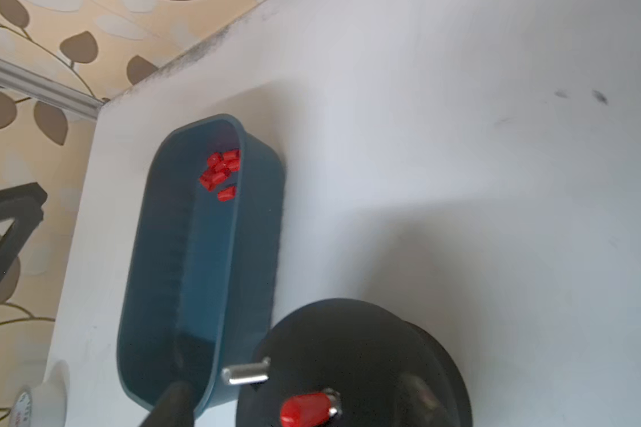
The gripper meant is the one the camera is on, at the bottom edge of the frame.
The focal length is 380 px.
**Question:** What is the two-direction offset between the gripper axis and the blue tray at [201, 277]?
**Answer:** left 10.1 centimeters / down 19.1 centimeters

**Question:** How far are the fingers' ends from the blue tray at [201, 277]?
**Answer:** 35.4 centimeters

